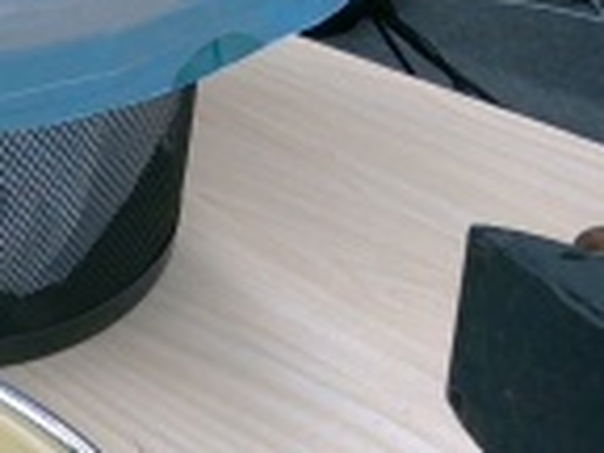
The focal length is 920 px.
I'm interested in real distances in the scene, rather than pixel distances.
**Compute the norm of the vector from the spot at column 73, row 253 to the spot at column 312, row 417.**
11 cm.

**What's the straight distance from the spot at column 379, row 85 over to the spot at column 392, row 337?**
20 cm.

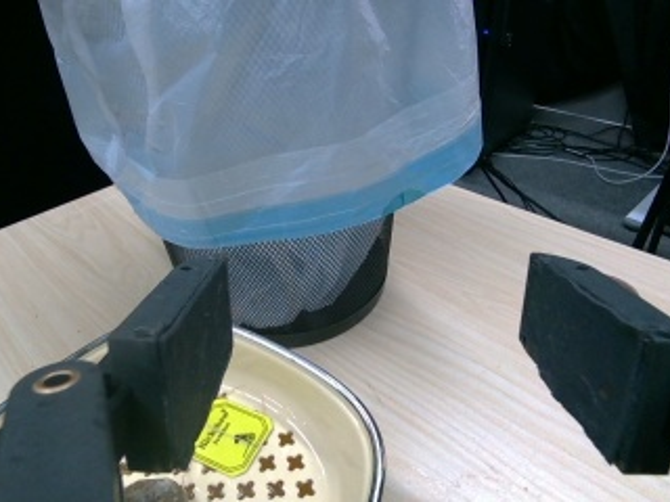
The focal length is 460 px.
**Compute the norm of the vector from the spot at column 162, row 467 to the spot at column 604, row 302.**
8 cm.

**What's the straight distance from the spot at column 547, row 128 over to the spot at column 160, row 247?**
225 cm.

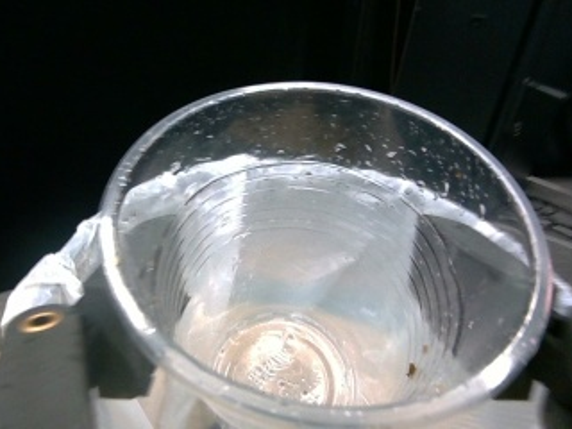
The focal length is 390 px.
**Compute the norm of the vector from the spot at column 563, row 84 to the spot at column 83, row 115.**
170 cm.

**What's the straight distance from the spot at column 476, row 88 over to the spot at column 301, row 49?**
62 cm.

